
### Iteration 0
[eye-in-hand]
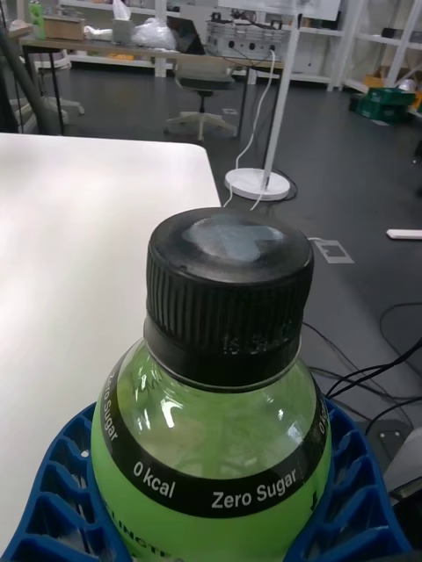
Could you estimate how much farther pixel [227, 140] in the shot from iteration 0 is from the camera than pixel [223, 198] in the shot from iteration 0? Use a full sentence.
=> Along the optical axis, pixel [227, 140] in the shot from iteration 0 is offset behind pixel [223, 198] in the shot from iteration 0 by 0.93 meters.

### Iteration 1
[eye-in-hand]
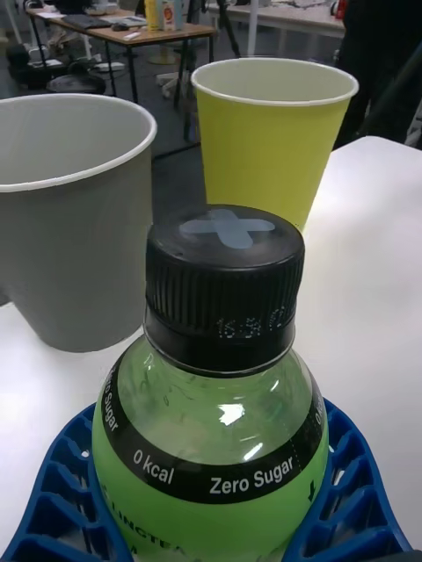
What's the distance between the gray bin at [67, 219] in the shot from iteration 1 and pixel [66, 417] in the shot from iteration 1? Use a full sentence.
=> The direct distance between the gray bin at [67, 219] in the shot from iteration 1 and pixel [66, 417] in the shot from iteration 1 works out to 0.21 meters.

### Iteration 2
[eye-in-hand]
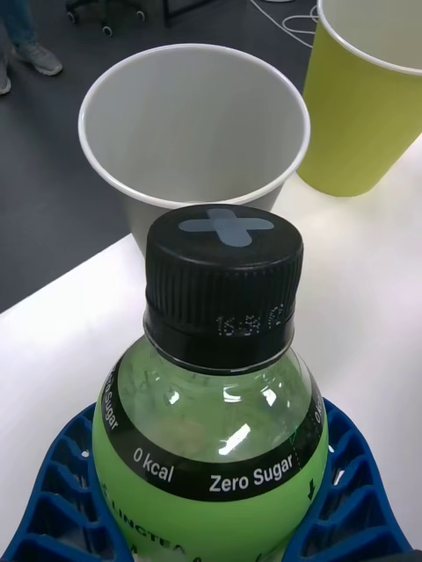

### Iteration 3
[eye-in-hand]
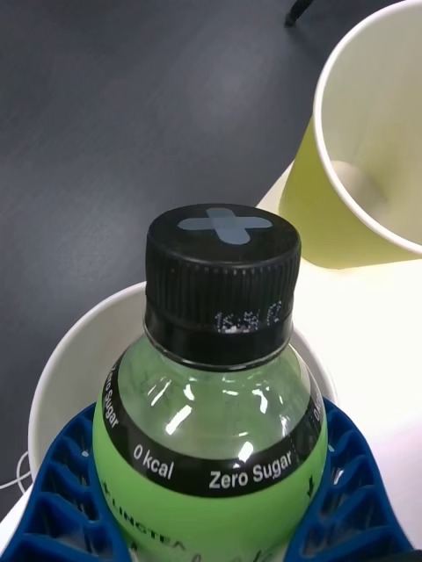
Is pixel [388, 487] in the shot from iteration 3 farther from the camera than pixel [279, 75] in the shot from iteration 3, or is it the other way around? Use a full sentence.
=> When pixel [388, 487] in the shot from iteration 3 and pixel [279, 75] in the shot from iteration 3 are compared by camera distance, the farther is pixel [279, 75] in the shot from iteration 3.
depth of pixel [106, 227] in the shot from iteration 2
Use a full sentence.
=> Pixel [106, 227] in the shot from iteration 2 sits 1.38 meters from the camera.
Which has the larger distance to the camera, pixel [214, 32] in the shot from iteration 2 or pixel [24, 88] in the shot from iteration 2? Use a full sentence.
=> Of pixel [214, 32] in the shot from iteration 2 and pixel [24, 88] in the shot from iteration 2, the camera is farther from pixel [214, 32] in the shot from iteration 2.
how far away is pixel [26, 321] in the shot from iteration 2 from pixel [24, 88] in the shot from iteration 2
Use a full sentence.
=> Measured point to point, pixel [24, 88] in the shot from iteration 2 and pixel [26, 321] in the shot from iteration 2 are 1.73 meters apart.
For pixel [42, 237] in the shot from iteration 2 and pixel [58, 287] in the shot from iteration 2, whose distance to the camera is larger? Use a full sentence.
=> Of pixel [42, 237] in the shot from iteration 2 and pixel [58, 287] in the shot from iteration 2, the camera is farther from pixel [42, 237] in the shot from iteration 2.
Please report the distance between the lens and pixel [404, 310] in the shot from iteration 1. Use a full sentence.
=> The z-distance from the camera to pixel [404, 310] in the shot from iteration 1 is 0.46 meters.
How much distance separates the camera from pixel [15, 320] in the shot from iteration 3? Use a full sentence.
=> Pixel [15, 320] in the shot from iteration 3 sits 1.18 meters from the camera.
